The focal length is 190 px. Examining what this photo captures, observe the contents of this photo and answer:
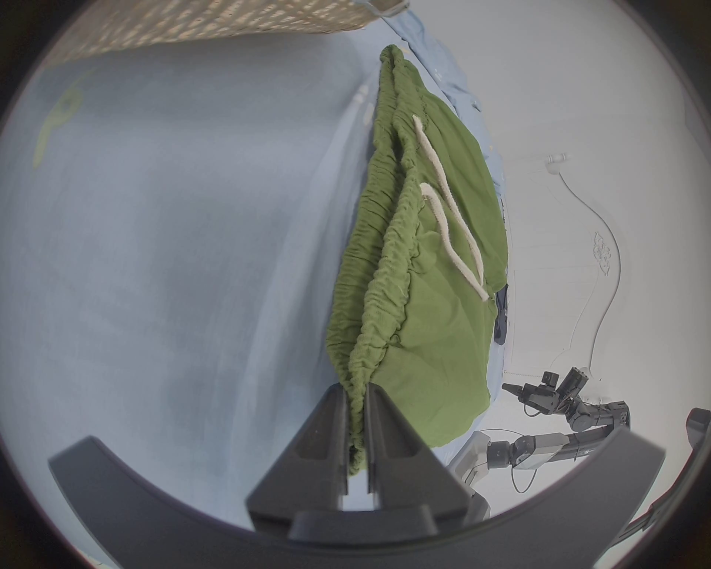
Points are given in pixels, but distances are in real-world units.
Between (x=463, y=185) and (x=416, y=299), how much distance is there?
0.456ft

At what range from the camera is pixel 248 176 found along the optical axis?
0.07 meters

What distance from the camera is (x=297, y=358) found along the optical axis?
0.08m

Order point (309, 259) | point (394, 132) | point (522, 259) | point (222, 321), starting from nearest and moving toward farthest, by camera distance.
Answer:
point (222, 321)
point (309, 259)
point (394, 132)
point (522, 259)

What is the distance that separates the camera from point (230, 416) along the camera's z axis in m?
0.06

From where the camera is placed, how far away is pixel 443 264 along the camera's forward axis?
5.65 inches

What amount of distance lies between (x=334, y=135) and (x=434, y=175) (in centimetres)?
8.4

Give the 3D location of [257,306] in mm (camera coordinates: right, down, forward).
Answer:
(-38, 8, 69)

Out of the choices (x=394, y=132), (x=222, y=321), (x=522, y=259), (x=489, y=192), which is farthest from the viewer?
(x=522, y=259)

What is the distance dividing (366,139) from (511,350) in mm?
1091

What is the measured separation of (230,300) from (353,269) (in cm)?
5.8

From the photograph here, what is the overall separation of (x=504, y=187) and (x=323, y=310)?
3.459ft

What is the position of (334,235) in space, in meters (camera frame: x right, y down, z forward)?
(-0.011, -0.025, 0.096)

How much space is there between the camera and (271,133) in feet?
0.23

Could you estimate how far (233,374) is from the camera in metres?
0.06

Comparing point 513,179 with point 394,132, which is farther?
point 513,179

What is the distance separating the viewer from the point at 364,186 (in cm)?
11.1

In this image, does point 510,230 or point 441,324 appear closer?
point 441,324

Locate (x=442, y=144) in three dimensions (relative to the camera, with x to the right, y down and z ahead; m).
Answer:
(0.077, -0.123, 0.136)

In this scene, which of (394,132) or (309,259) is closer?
(309,259)

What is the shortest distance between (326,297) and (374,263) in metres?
0.03

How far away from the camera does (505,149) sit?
3.346ft

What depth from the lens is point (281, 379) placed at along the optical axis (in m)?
0.07
